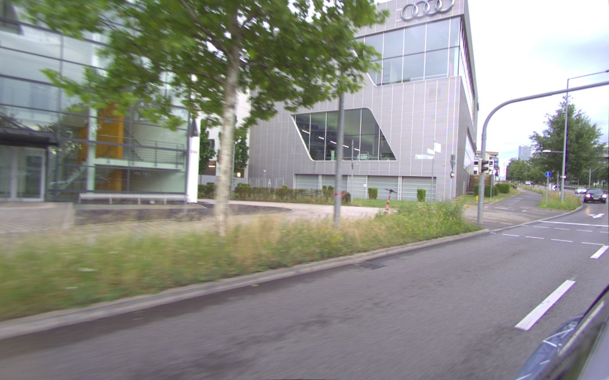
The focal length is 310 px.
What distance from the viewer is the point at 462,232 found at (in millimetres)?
10139

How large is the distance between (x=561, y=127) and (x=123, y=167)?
41108 millimetres

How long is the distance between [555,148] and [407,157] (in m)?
14.0

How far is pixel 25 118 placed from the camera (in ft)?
55.3

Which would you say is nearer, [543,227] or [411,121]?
[543,227]

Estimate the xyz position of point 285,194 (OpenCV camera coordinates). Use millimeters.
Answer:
(-1082, 593, 22563)

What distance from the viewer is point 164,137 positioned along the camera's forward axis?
61.4 ft

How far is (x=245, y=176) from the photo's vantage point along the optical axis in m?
49.7

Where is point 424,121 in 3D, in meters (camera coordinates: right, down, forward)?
(14.22, -7.15, 36.03)

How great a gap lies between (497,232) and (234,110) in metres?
10.3

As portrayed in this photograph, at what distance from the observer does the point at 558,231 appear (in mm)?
12038

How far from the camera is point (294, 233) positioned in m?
7.33

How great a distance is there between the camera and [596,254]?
301 inches

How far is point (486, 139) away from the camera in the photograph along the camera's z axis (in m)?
13.6

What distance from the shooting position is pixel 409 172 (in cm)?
3685

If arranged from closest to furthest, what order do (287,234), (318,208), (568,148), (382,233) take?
(287,234) < (382,233) < (318,208) < (568,148)

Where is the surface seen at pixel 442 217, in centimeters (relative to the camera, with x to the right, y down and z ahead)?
(477, 102, 1062)

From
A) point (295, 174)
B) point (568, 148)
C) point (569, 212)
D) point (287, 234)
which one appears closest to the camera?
point (287, 234)

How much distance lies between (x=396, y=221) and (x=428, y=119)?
29454 mm

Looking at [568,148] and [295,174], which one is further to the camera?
[295,174]

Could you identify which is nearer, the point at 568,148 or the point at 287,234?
the point at 287,234

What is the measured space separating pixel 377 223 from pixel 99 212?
10293 millimetres

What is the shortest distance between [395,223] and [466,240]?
2243 millimetres
